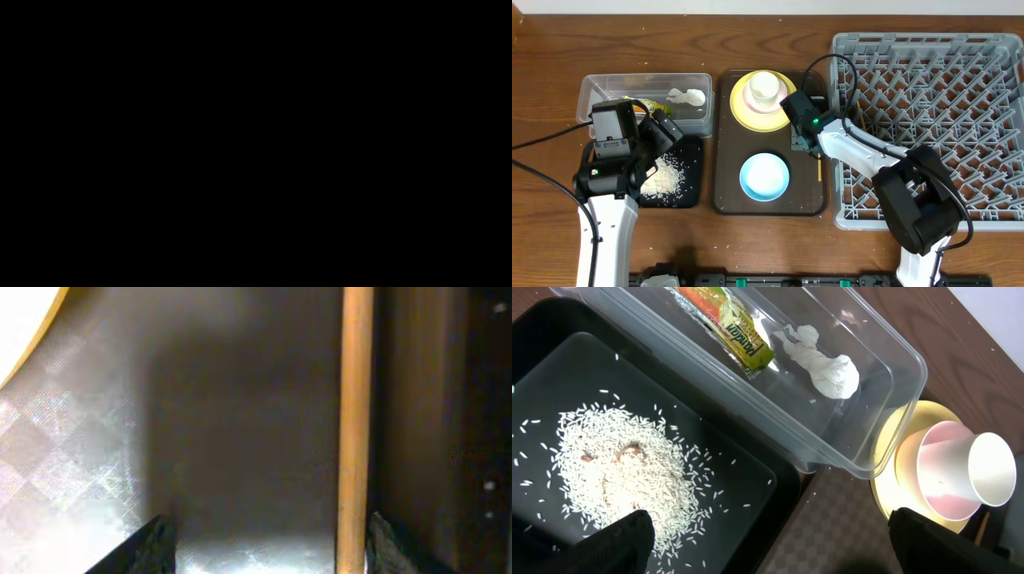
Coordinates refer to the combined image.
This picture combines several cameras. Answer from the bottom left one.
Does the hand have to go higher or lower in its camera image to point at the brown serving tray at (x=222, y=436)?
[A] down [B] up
[B]
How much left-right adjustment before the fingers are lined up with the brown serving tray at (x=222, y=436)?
Left by 11 millimetres.
